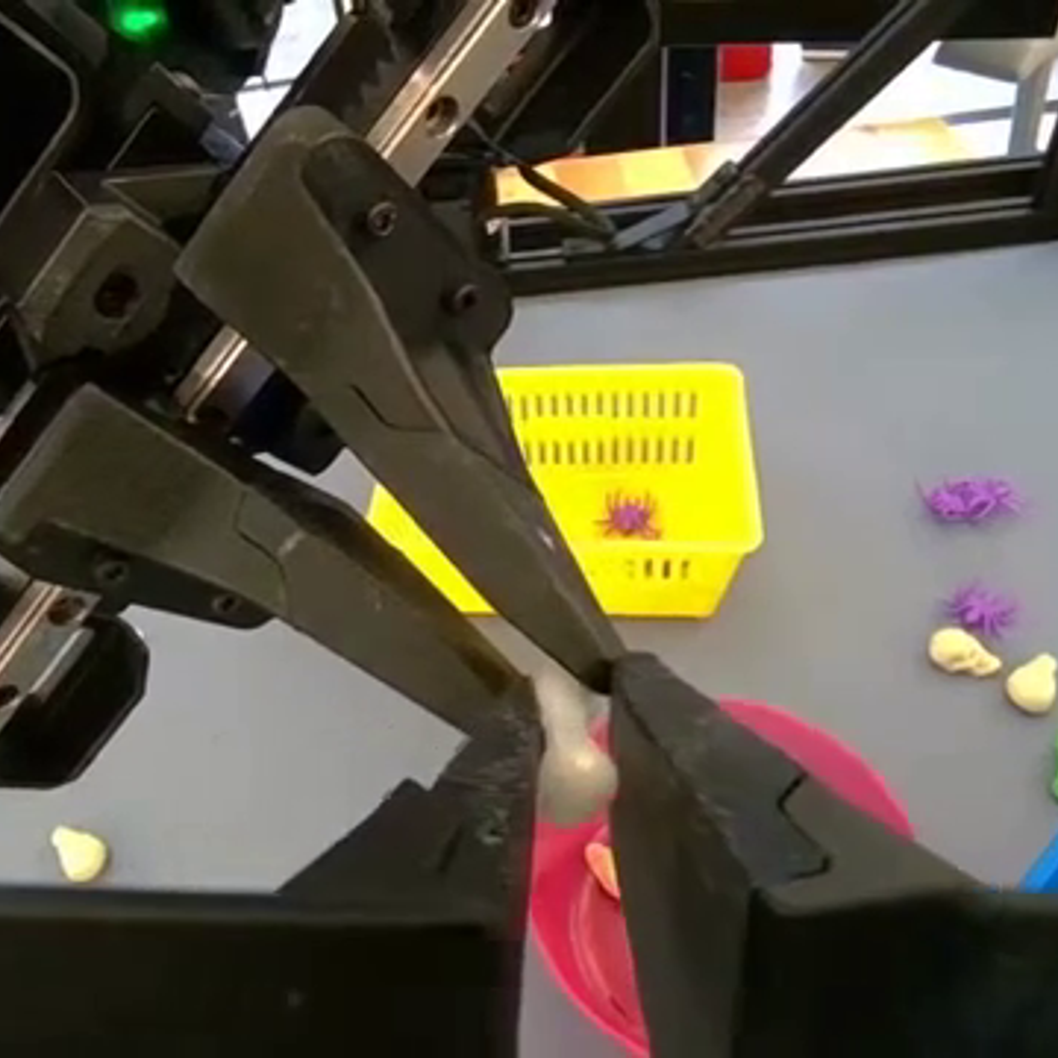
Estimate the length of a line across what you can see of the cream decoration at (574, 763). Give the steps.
True size ≈ 1.5 cm
Opposite edges: (570, 676), (577, 823)
Size in the image = √((577 − 570)² + (823 − 676)²) = 147 px
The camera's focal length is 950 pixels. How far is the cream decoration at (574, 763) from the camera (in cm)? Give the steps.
Distance from the camera = focal length × true size / size in the image = 950 × 1.5 / 147 = 9.7 cm
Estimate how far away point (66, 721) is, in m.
0.18
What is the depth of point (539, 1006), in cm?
30.4
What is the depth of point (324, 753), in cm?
38.0
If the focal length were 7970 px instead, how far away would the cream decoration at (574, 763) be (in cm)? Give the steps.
Distance from the camera = focal length × true size / size in the image = 7970 × 1.5 / 147 = 81.3 cm
